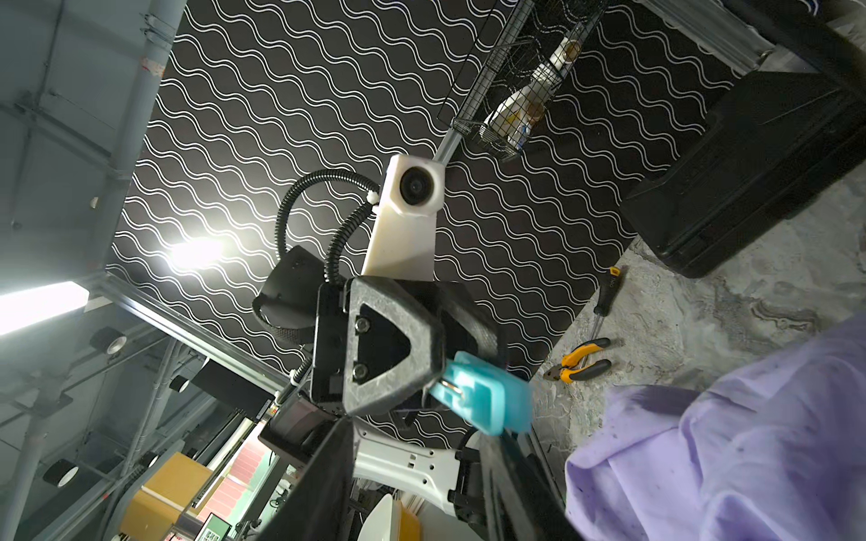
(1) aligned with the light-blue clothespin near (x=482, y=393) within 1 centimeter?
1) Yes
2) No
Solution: 2)
